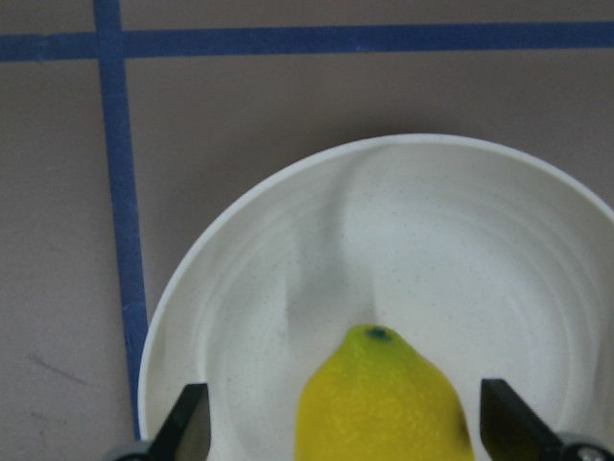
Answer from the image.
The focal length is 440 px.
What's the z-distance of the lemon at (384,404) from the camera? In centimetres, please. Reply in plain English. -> The lemon at (384,404) is at a depth of 13.1 centimetres.
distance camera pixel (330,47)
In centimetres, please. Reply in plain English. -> Relative to the camera, pixel (330,47) sits at a depth of 16.6 centimetres.
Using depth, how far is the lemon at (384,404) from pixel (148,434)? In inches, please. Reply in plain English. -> A string stretched from the lemon at (384,404) to pixel (148,434) would measure 3.5 inches.
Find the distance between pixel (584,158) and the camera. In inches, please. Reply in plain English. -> Pixel (584,158) is at a depth of 6.8 inches.
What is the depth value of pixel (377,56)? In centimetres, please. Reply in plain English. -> Pixel (377,56) appears at a camera distance of 16.7 centimetres.
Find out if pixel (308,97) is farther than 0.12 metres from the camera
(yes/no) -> yes
